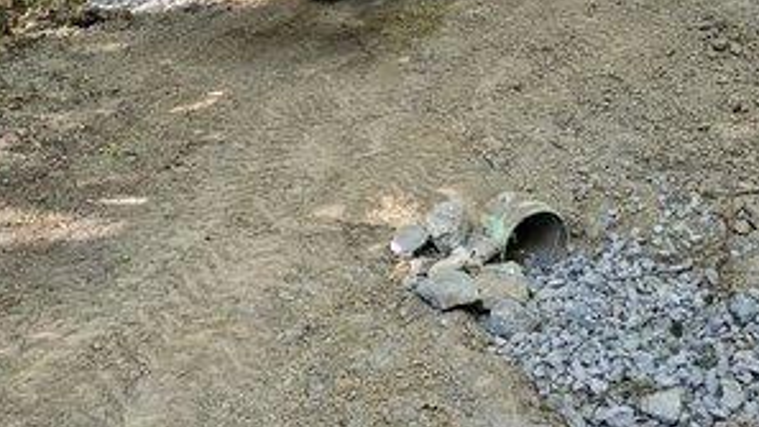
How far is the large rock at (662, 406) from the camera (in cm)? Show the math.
Edge pixels: (639, 406), (684, 406)
Physical span ≈ 15.9 cm
Apparent span = 684 - 639 = 45 px
Focal length ≈ 1000 px
Distance from the camera = focal length * physical span / apparent span = 1000 * 15.9 / 45 = 353.3 cm
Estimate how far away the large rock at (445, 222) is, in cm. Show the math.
Edge pixels: (447, 198), (447, 253)
Physical span ≈ 25.5 cm
Apparent span = 253 - 198 = 55 px
Distance from the camera = focal length * physical span / apparent span = 1000 * 25.5 / 55 = 463.6 cm
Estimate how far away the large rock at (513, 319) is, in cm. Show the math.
Edge pixels: (481, 320), (538, 320)
Physical span ≈ 23.4 cm
Apparent span = 538 - 481 = 57 px
Distance from the camera = focal length * physical span / apparent span = 1000 * 23.4 / 57 = 410.5 cm
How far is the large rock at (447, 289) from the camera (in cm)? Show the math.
Edge pixels: (414, 292), (477, 284)
Physical span ≈ 26.9 cm
Apparent span = sqrt((477 - 414)^2 + (292 - 284)^2) = 64 px
Distance from the camera = focal length * physical span / apparent span = 1000 * 26.9 / 64 = 420.3 cm
